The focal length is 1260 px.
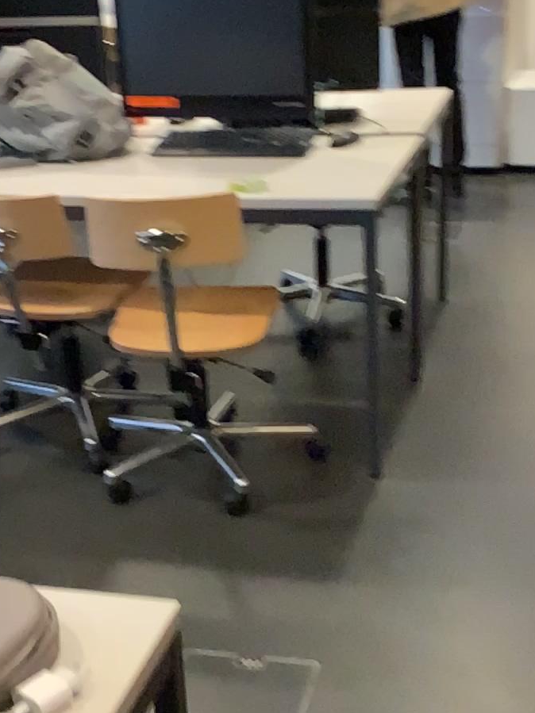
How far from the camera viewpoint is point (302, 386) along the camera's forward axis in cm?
370

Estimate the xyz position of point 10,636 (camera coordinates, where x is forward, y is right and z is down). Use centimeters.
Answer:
(122, -25, 27)

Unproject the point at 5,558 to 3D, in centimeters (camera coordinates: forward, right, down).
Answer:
(288, -60, 46)

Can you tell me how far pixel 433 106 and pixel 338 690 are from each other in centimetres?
220

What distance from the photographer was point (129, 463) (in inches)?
131

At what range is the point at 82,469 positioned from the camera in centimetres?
334

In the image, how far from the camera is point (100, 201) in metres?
2.99

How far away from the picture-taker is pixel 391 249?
131 inches

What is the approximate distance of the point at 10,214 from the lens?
315cm

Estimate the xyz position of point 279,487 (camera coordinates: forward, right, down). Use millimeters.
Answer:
(3167, 29, 329)

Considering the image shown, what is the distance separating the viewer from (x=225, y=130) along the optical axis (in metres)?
3.57

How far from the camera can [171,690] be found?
1.39 metres

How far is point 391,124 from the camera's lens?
3.63 meters
